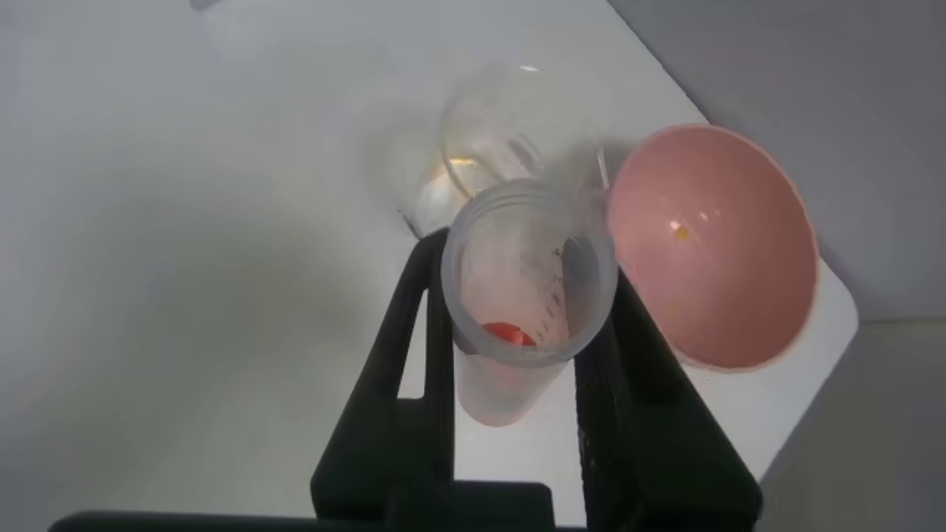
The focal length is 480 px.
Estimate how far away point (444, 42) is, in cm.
34.1
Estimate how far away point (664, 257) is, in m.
0.345
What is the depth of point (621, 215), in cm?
33.6
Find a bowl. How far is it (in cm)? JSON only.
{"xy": [707, 219], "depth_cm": 34.0}
